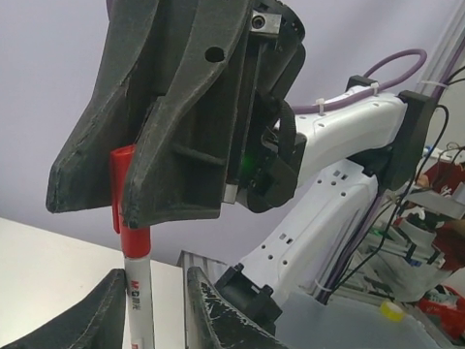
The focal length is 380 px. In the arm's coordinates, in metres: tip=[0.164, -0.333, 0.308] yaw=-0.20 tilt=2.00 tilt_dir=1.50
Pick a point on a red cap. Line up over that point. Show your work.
Red cap: at (135, 239)
Spot straight below the gripper: (156, 275)
Error right in the image ≈ -0.012 m
Error up in the image ≈ -0.015 m, after correcting for the viewing angle (in raw pixels, the point is above the landing spot)
Image right, in the arm's axes = (cos(yaw), sin(yaw)) = (cos(-0.20), sin(-0.20)) = (0.980, -0.199)
Image up, in the arm's axes = (-sin(yaw), cos(yaw)) = (0.199, 0.980)
Move = error right × image right + error up × image up = -0.012 × (0.980, -0.199) + (-0.015) × (0.199, 0.980) = (-0.015, -0.012) m
New position = tip + move = (0.164, -0.333) + (-0.015, -0.012) = (0.149, -0.345) m
Distance to move = √((-0.015)² + (-0.012)²) = 0.019 m
Already lined up (within 0.02 m)? 0.019 < 0.02, so yes
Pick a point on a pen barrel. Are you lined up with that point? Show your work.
Pen barrel: at (137, 267)
Spot straight below the gripper: (156, 275)
Error right in the image ≈ -0.009 m
Error up in the image ≈ -0.013 m, after correcting for the viewing angle (in raw pixels, the point is above the landing spot)
Image right, in the arm's axes = (cos(yaw), sin(yaw)) = (cos(-0.20), sin(-0.20)) = (0.980, -0.199)
Image up, in the arm's axes = (-sin(yaw), cos(yaw)) = (0.199, 0.980)
Move = error right × image right + error up × image up = -0.009 × (0.980, -0.199) + (-0.013) × (0.199, 0.980) = (-0.011, -0.011) m
New position = tip + move = (0.164, -0.333) + (-0.011, -0.011) = (0.153, -0.344) m
Distance to move = √((-0.011)² + (-0.011)²) = 0.016 m
Lined up (within 0.02 m)? 0.016 < 0.02, so yes
